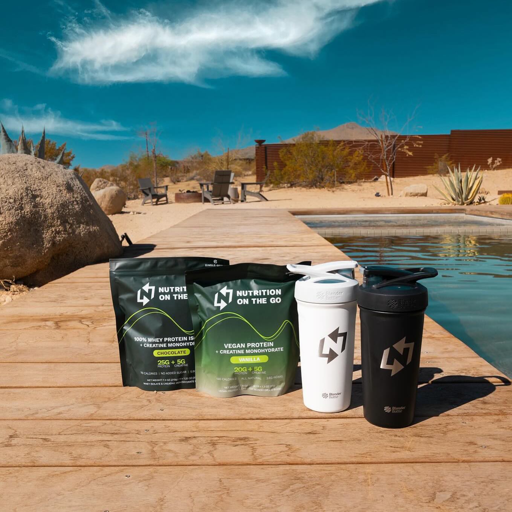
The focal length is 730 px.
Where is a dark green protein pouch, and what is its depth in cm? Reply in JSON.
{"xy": [244, 329], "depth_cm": 113.8}
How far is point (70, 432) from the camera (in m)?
1.060
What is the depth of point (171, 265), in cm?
119.7
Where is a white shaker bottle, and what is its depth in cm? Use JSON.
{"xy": [326, 333], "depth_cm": 107.2}
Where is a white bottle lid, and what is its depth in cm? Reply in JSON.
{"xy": [324, 283], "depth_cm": 107.1}
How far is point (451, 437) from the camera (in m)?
1.036
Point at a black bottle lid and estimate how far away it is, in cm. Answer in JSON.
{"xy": [393, 289], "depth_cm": 103.0}
